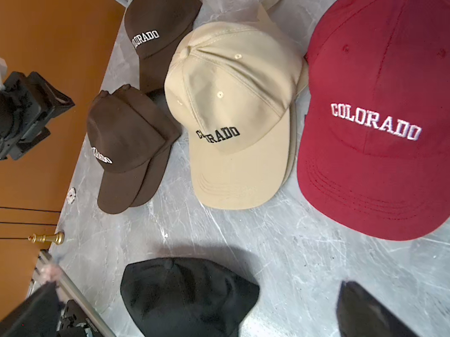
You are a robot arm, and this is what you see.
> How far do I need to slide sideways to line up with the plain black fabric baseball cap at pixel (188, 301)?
1.4 centimetres to the left
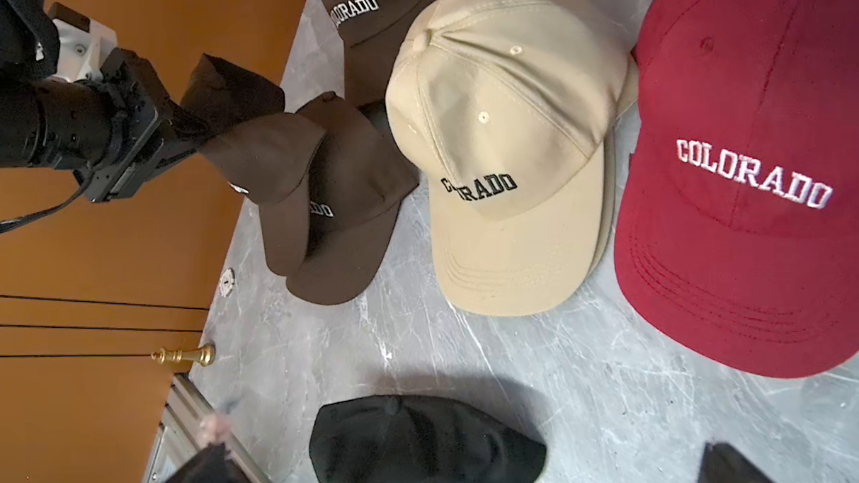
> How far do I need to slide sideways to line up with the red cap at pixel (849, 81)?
17.2 centimetres to the right
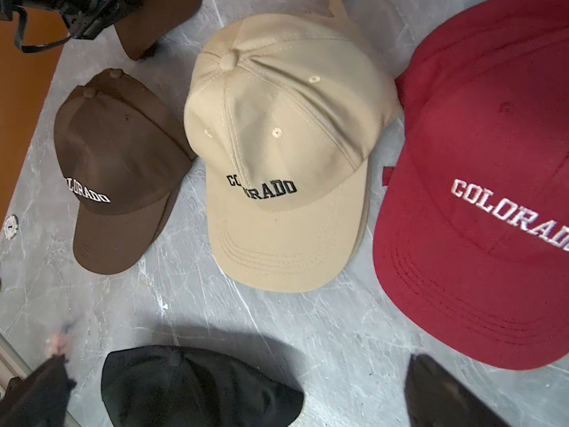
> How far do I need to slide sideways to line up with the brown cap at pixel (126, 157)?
12.7 centimetres to the left
